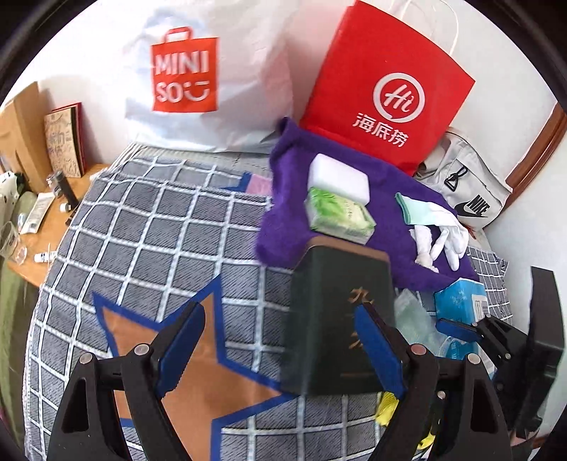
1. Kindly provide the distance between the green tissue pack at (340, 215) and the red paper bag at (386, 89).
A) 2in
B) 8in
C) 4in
B)
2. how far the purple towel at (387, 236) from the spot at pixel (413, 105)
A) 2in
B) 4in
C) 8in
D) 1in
C)
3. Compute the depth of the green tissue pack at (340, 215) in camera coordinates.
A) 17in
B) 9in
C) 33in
B)
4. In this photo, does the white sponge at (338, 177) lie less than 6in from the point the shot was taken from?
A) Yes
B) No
B)
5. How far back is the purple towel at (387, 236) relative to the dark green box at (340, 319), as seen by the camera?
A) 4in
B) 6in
B)
